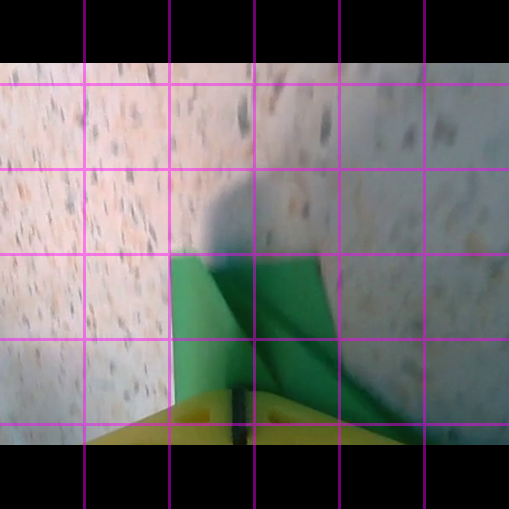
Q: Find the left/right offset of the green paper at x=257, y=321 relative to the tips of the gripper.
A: 0.003 meters right
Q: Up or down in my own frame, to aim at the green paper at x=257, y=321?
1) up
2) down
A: 1)
